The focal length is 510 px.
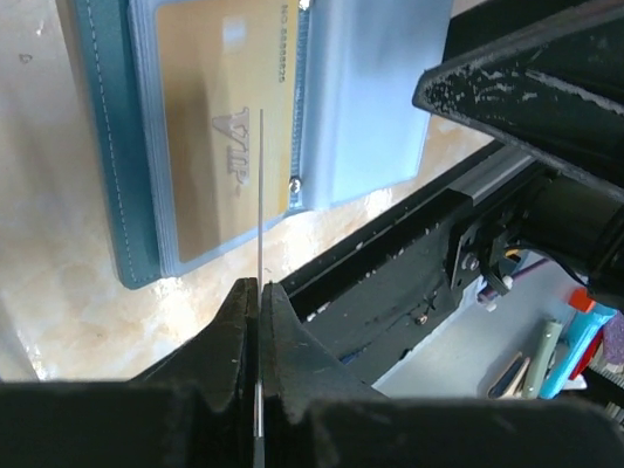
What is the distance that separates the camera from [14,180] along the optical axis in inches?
5.20

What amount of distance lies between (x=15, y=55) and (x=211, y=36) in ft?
0.188

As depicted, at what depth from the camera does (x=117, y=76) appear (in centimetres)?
13.8

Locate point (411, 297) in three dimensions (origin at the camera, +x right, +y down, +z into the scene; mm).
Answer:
(67, 44, 356)

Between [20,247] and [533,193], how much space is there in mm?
355

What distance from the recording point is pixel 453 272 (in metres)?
0.375

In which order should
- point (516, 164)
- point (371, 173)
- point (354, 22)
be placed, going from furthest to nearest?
point (516, 164), point (371, 173), point (354, 22)

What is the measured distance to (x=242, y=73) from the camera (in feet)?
0.548

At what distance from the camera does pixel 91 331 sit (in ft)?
0.580

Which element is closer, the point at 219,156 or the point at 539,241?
the point at 219,156

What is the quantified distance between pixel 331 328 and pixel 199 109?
17.7 cm

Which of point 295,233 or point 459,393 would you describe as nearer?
point 295,233

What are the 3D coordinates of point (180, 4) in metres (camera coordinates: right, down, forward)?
(-0.038, -0.066, 0.140)

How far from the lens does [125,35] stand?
13.5 centimetres

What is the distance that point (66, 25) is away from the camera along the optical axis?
12.4cm

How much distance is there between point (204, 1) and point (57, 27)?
1.70 inches

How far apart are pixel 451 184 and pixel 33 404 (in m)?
0.349

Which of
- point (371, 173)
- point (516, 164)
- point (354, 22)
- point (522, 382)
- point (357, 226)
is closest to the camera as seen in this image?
point (354, 22)

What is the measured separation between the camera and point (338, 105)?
0.191 meters

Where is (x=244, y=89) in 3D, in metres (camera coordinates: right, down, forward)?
(-0.023, -0.049, 0.171)

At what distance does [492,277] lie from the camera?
0.395 meters

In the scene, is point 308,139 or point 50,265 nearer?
point 50,265

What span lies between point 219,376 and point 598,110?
0.150 m
